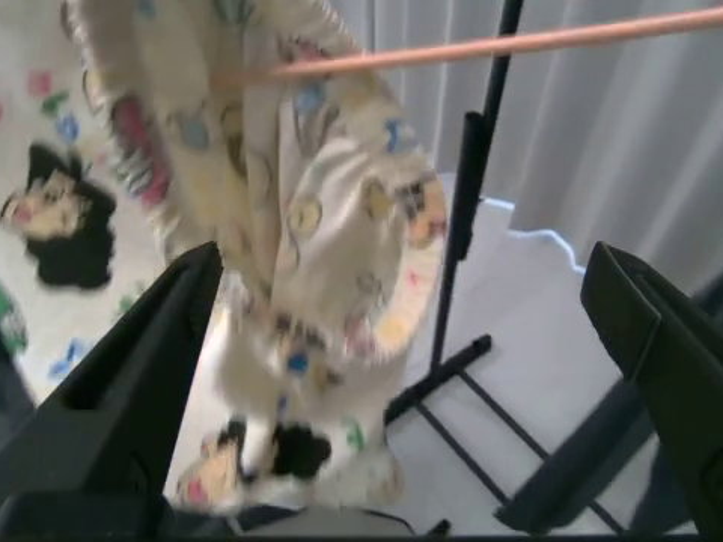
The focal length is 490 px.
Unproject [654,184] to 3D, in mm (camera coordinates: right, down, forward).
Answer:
(719, -213, 1171)

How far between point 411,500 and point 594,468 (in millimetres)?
572

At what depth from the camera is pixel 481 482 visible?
3.466 ft

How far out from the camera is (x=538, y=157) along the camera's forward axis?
1.391m

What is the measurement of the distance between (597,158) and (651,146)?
0.159 meters

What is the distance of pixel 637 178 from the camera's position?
1.192 metres

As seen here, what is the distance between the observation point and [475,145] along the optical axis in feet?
2.295

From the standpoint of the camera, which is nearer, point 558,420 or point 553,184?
point 558,420

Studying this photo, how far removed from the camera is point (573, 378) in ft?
3.993

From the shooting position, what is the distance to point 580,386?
3.949 feet

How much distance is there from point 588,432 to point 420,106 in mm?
1360

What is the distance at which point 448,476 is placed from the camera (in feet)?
3.511

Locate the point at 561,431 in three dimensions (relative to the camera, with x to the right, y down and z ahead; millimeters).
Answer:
(469, 376, 1125)

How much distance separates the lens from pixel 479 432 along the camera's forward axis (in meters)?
1.127

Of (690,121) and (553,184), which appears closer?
(690,121)

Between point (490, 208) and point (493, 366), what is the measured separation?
60.1 centimetres

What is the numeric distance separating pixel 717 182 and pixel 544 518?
813 millimetres

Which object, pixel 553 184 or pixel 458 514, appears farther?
pixel 553 184

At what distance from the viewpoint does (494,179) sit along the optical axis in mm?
1588

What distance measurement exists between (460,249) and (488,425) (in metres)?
0.506

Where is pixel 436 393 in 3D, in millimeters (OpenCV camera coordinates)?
(185, 302, 1196)
